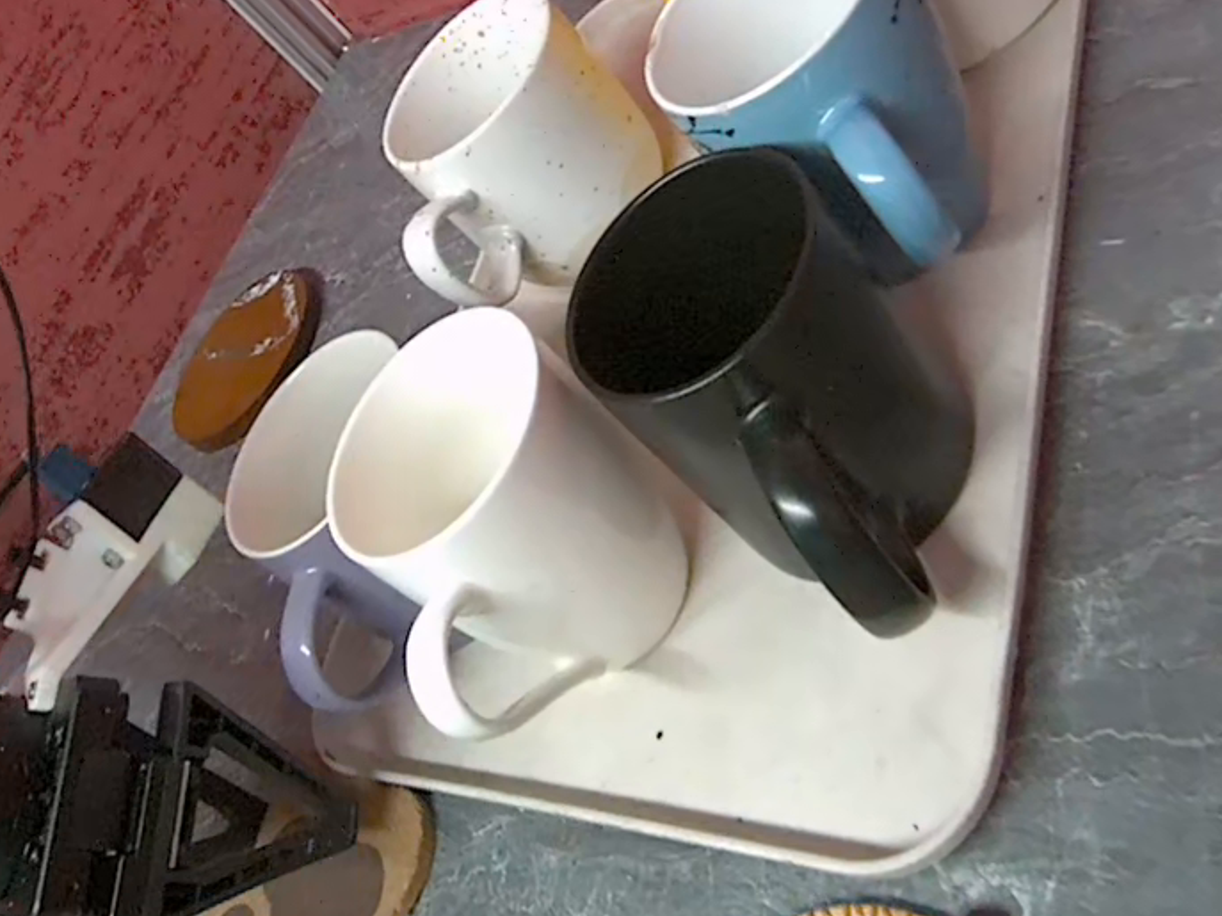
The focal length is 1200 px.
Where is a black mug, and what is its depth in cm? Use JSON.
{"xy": [771, 401], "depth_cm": 29.9}
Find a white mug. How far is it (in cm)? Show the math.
Location: (498, 497)
Edge pixels: (413, 340), (583, 681)
Span in the image = sqrt((583 - 413)^2 + (681 - 340)^2) = 381 px
Physical span: about 11.2 cm
Depth = focal length * physical span / span in the image = 1200 * 11.2 / 381 = 35.3 cm
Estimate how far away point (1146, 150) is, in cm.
37.2
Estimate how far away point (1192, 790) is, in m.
0.270
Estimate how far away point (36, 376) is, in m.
0.786
